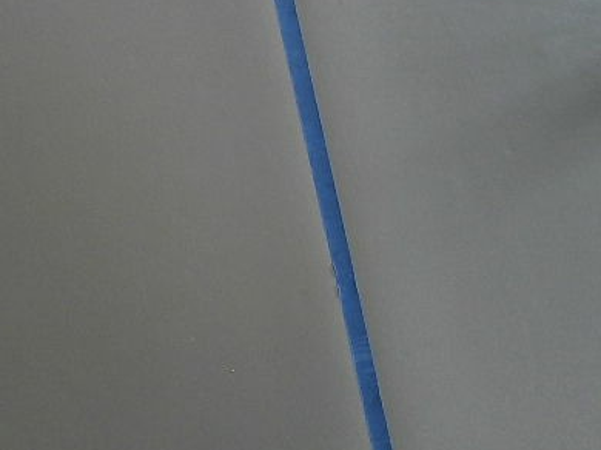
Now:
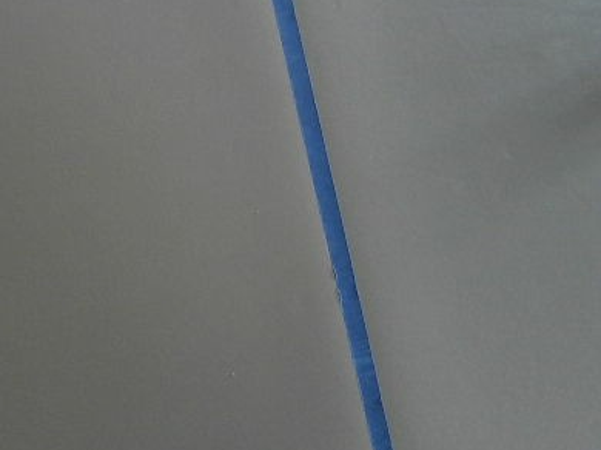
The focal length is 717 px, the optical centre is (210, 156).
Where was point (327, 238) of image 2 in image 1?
[327, 234]
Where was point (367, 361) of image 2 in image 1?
[366, 358]
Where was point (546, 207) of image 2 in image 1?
[546, 204]
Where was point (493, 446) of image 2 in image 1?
[492, 443]
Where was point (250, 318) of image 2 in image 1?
[249, 314]
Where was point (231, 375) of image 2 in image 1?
[230, 371]
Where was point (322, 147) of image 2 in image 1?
[322, 143]
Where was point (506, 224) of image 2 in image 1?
[506, 221]
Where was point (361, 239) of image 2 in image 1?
[361, 236]
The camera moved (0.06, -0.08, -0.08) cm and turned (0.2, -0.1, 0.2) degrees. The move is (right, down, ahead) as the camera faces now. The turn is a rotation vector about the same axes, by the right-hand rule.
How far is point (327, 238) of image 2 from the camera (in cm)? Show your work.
Match in image 1: (327, 234)
Lens distortion: small
With the camera's turn undone = (327, 234) rotated by (-0.2, 0.1, -0.2) degrees = (329, 236)
Shift in x = 329 - 327 = 2 px, too small to triangulate
Estimated depth ~ 36.7 cm
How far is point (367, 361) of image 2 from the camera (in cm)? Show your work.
Match in image 1: (366, 358)
Lens distortion: small
With the camera's turn undone = (366, 358) rotated by (-0.2, 0.1, -0.2) degrees = (368, 360)
Shift in x = 368 - 367 = 1 px, too small to triangulate
Estimated depth ~ 37.0 cm
